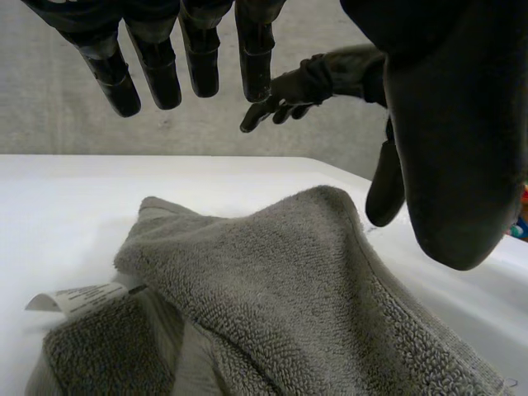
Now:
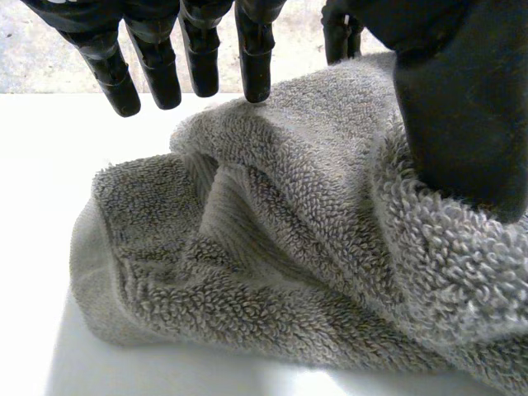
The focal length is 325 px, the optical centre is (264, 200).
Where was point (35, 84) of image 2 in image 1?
out of view
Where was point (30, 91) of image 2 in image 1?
out of view
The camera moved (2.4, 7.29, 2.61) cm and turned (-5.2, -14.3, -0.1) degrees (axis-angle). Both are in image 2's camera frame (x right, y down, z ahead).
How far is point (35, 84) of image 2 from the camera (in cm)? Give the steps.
In image 1: out of view, so can't triangulate
Estimated depth ~ 61.1 cm
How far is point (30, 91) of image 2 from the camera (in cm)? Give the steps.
In image 1: out of view, so can't triangulate
Estimated depth ~ 61.3 cm
